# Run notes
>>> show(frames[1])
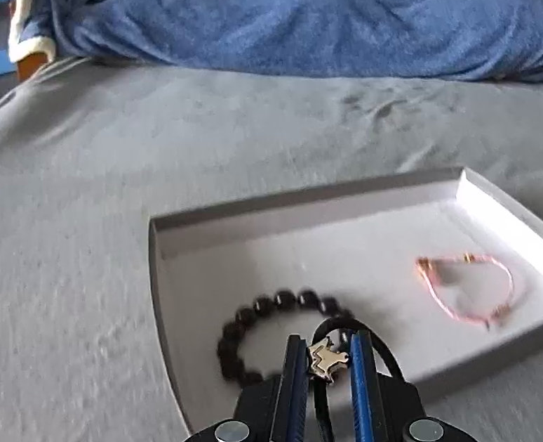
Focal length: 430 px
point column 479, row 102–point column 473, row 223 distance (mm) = 467
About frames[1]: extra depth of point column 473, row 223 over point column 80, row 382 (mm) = 132
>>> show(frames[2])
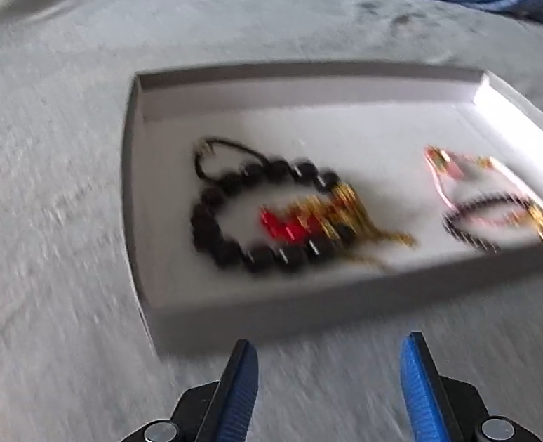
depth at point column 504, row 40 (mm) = 582
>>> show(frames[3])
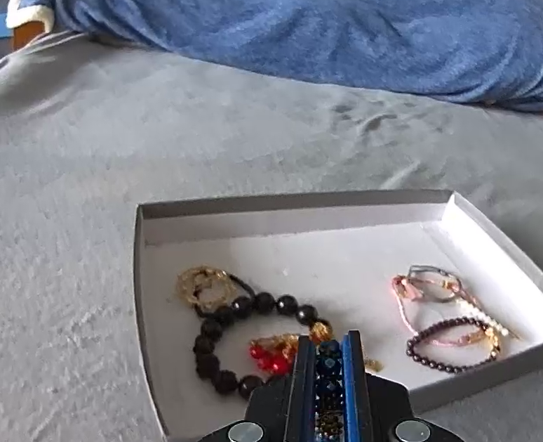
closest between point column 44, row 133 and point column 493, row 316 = point column 493, row 316
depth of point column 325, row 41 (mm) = 867
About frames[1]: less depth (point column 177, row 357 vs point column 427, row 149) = point column 177, row 357
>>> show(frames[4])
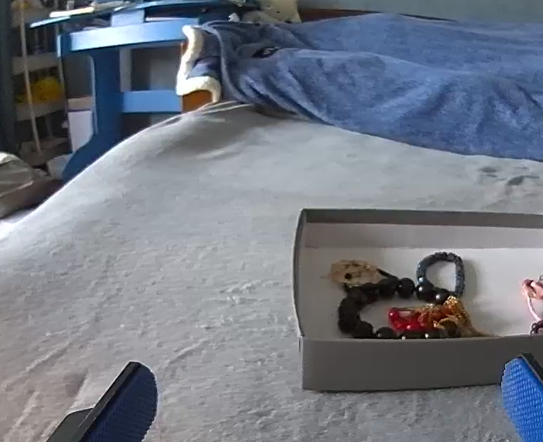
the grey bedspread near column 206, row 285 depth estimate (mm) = 325
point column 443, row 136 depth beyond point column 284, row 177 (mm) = 328
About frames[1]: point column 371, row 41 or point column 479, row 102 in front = point column 479, row 102
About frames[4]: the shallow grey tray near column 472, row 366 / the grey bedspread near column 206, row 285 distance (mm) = 200
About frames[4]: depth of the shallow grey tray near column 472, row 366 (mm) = 203
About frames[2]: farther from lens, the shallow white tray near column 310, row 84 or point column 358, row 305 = shallow white tray near column 310, row 84
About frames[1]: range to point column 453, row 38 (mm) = 850
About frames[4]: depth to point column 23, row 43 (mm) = 1703
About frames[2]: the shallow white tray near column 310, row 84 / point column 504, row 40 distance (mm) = 480
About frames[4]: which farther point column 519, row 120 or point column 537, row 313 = point column 519, row 120
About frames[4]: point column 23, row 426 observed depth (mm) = 183
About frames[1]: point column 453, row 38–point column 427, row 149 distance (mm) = 511
